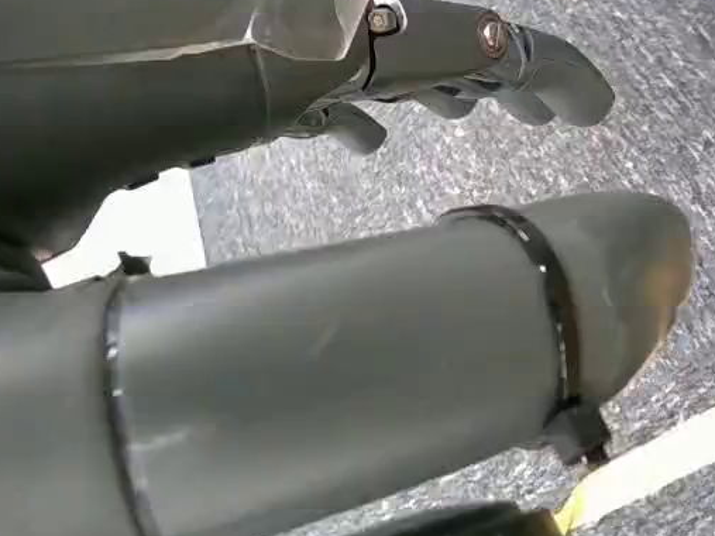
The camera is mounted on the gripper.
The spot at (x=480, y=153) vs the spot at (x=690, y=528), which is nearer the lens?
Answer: the spot at (x=690, y=528)
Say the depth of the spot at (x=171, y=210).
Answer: 161.2 cm
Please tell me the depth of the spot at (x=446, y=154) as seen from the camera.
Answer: 89.1 cm
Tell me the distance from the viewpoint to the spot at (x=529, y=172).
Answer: 76.1 cm
